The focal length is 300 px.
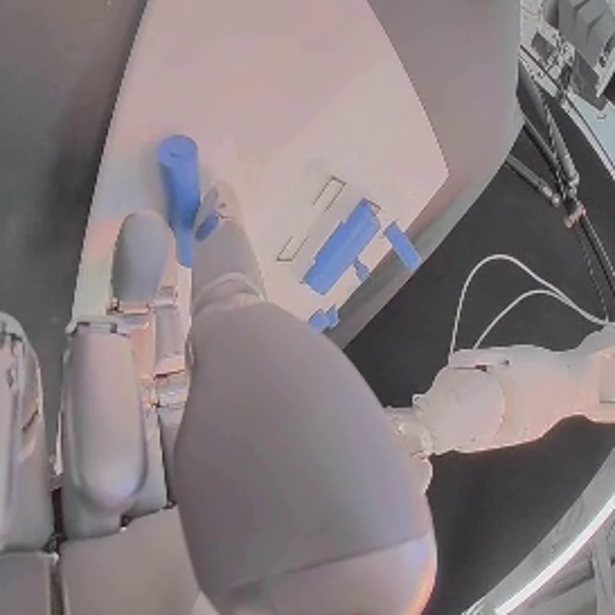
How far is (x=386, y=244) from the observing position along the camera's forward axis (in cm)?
38.4

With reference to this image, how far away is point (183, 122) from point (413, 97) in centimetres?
17.2

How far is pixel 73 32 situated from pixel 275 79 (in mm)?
78

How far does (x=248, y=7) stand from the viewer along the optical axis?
0.273 ft

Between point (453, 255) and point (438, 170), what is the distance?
19.68 inches

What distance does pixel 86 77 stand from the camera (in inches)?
2.54

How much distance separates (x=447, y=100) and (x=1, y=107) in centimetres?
30.0

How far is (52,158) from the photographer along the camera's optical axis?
0.07 meters

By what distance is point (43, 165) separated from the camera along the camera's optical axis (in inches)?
2.74

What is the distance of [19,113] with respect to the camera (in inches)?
2.11

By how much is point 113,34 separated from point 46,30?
2.0cm

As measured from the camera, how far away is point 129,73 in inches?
2.77

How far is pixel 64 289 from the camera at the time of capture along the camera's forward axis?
10.6 centimetres

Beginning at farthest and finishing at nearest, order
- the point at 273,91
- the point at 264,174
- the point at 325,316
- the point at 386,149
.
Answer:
the point at 325,316, the point at 386,149, the point at 264,174, the point at 273,91

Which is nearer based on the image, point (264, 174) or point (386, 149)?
point (264, 174)

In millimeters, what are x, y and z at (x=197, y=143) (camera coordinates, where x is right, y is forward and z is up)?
(-40, 106, 52)

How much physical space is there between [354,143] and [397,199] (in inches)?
5.36

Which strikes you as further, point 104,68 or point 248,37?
point 248,37

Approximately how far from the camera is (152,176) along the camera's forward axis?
101 mm

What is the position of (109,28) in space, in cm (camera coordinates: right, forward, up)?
(-5.1, 6.1, 6.7)

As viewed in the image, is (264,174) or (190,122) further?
(264,174)

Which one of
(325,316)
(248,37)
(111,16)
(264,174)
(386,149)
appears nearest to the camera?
(111,16)

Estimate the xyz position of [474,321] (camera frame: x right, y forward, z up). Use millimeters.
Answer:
(438, 757, -24)
